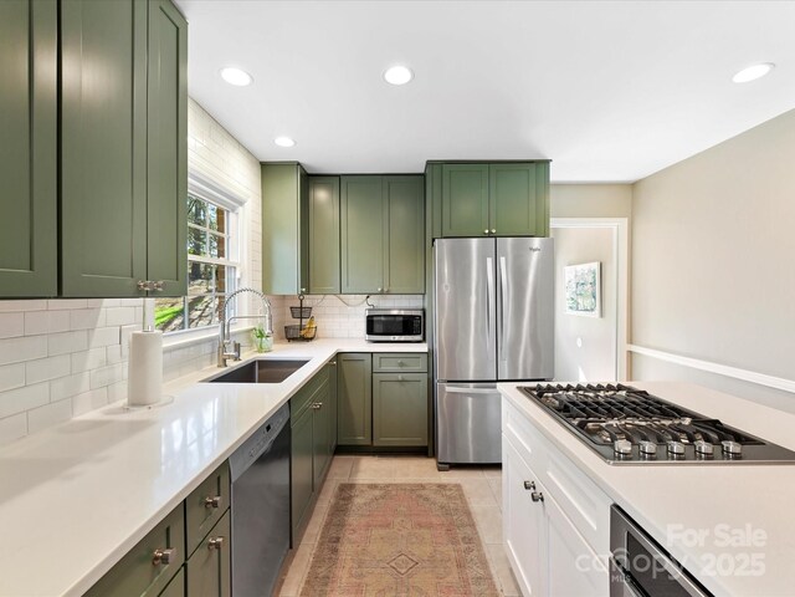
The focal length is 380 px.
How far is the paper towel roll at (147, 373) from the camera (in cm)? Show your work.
Endpoints: (144, 330), (144, 406)
Physical size ≈ 30.7 cm
Size in the image = 406 − 330 = 76 px
Depth = focal length × physical size ÷ size in the image = 380 × 30.7 ÷ 76 = 153.5 cm
